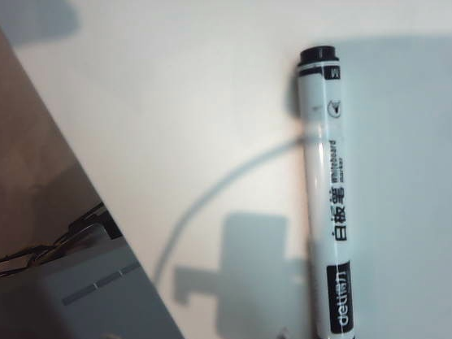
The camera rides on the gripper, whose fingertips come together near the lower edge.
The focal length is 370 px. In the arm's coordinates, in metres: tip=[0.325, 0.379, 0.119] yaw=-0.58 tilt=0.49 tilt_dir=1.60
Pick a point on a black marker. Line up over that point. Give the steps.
Black marker: at (328, 211)
Where the gripper would land: (265, 253)
Offset right in the picture ≈ 0.027 m
Offset up in the picture ≈ 0.023 m
Picture right, in the arm's axes = (cos(yaw), sin(yaw)) = (cos(-0.58), sin(-0.58)) = (0.836, -0.548)
Picture up, in the arm's axes = (-sin(yaw), cos(yaw)) = (0.548, 0.836)
Move = offset right × picture right + offset up × picture up = 0.027 × (0.836, -0.548) + 0.023 × (0.548, 0.836) = (0.035, 0.004) m
New position = tip + move = (0.325, 0.379) + (0.035, 0.004) = (0.360, 0.383) m
Distance to move = √(0.035² + 0.004²) = 0.035 m
Lined up before moving (within 0.02 m)? 0.035 ≥ 0.02, so no
